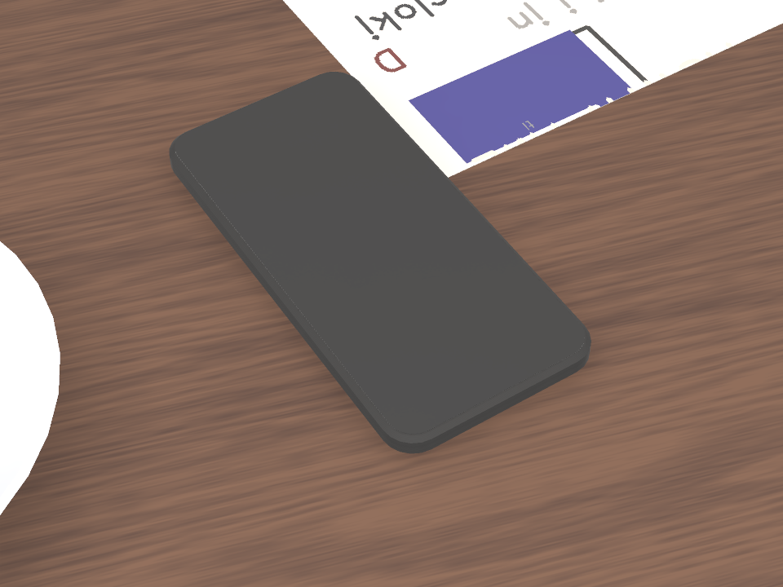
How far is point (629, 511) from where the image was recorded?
0.47 m

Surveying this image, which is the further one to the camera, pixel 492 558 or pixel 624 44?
pixel 624 44

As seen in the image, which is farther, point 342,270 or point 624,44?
point 624,44

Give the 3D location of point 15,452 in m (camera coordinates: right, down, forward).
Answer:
(-0.100, 0.043, 0.458)

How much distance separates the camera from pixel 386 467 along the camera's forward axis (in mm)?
480

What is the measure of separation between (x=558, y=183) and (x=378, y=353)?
0.314 ft

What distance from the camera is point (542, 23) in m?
0.60

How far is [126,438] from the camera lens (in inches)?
19.18

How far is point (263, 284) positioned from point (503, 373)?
81mm

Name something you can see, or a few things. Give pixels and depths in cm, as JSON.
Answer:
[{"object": "phone", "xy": [379, 261], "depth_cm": 51.9}]

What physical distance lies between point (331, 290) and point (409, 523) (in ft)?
0.26

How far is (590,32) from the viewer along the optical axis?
0.60 metres

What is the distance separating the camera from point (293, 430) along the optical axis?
489mm

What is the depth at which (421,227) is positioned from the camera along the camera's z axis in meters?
0.53

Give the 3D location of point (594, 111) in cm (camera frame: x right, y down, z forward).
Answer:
(6.8, -6.1, 57.3)

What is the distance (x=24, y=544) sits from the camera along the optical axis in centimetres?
46.4

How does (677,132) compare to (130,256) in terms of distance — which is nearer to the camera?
(130,256)
